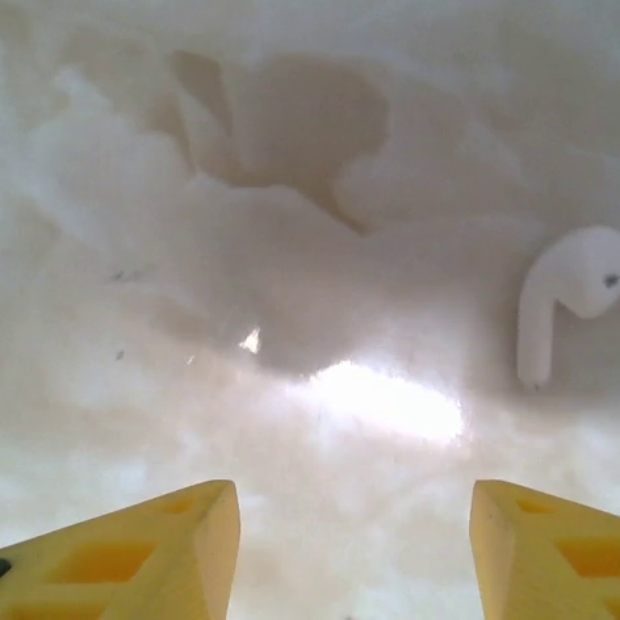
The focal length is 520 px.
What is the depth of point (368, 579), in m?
0.136
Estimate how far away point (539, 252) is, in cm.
9.6
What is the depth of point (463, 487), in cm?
12.0
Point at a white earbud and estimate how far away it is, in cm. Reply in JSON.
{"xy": [586, 271], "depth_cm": 9.6}
